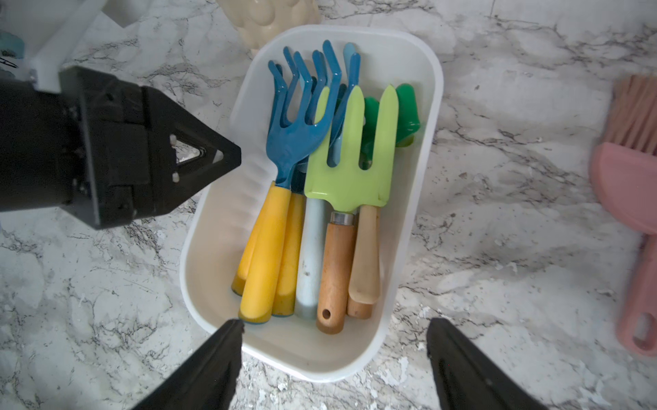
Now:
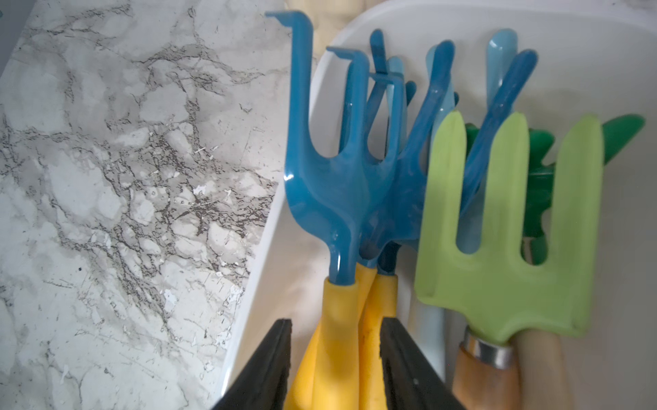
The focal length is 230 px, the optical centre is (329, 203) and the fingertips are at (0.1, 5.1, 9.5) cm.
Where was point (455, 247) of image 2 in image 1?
[326, 164]
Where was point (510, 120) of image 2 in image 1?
[354, 91]
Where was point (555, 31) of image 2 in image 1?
[371, 42]
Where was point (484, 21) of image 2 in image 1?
[340, 38]
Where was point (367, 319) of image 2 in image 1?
[289, 216]
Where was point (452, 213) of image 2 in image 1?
[325, 145]
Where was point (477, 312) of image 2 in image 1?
[334, 195]
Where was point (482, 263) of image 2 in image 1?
[339, 172]
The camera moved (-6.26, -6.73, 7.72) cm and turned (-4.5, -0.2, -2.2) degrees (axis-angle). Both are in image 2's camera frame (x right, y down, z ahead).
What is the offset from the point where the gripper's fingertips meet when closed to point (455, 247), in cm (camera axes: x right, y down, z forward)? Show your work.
Match in image 1: (326, 164)
Lens distortion: small
Corrected for the turn = (326, 164) rotated by (4.5, 0.2, 2.2) degrees = (329, 145)
Parallax in x = 329 - 455 = -126 px
Pixels from centre = 329 - 329 = 0 px
Depth = (focal length * move right - pixels from centre * move ahead) / parallax = (230 * (-6.26) - 0 * 7.72) / (-126) = (-1439.8 - 0) / (-126) = -1439.8 / (-126) = 11.4 cm
Right of the camera ≈ 6.2 cm
Down from the camera ≈ 2.0 cm
Offset = (right, down, depth) - fingertips = (6.2, 2.0, 11.4) - (0.1, 5.1, 9.5) = (6.1, -3.1, 1.9) cm
Would the fingertips close on that exact spot? no
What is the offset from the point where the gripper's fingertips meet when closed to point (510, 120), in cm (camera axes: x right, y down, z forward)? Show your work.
Match in image 1: (354, 91)
Lens distortion: small
Corrected for the turn = (354, 91) rotated by (4.5, 0.2, 2.2) degrees = (361, 69)
Parallax in x = 361 - 510 = -149 px
Pixels from centre = 361 - 329 = 32 px
Depth = (focal length * move right - pixels from centre * move ahead) / parallax = (230 * (-6.26) - 32 * 7.72) / (-149) = (-1439.8 - 247.04) / (-149) = -1686.84 / (-149) = 11.3 cm
Right of the camera ≈ 8.9 cm
Down from the camera ≈ -3.8 cm
Offset = (right, down, depth) - fingertips = (8.9, -3.8, 11.3) - (0.1, 5.1, 9.5) = (8.8, -8.9, 1.8) cm
Would the fingertips close on that exact spot? no
